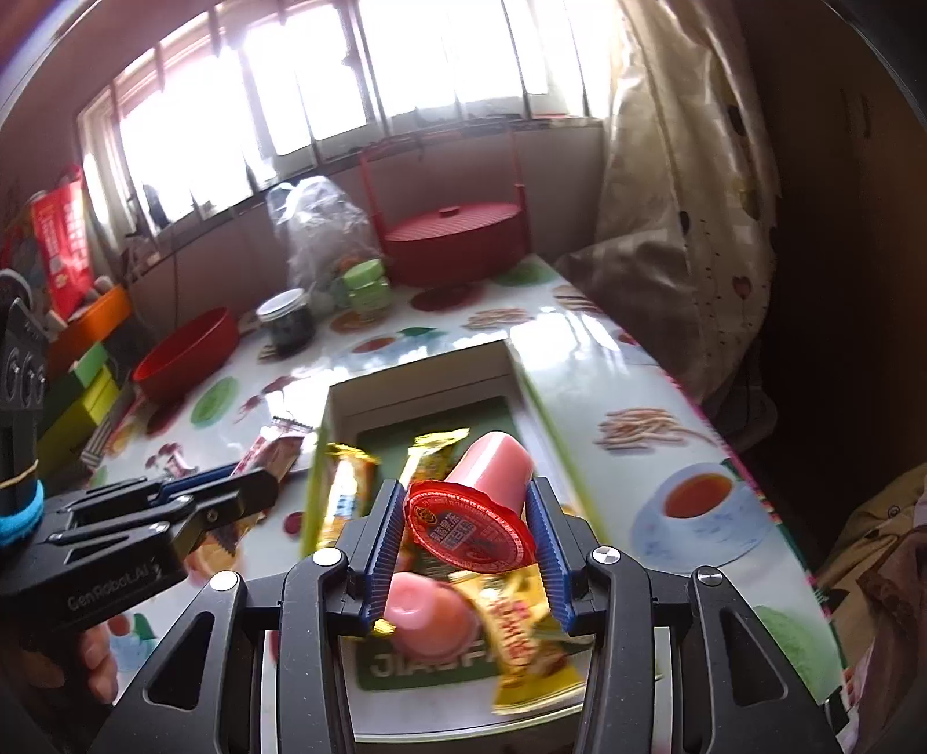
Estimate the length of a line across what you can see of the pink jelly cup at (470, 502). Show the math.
Physical size ≈ 3.8 cm
Endpoints: (405, 504), (523, 501)
Size in pixels = √((523 − 405)² + (504 − 501)²) = 118 px
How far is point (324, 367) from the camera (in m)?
0.37
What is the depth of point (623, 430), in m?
0.22
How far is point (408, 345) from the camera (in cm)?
36.5
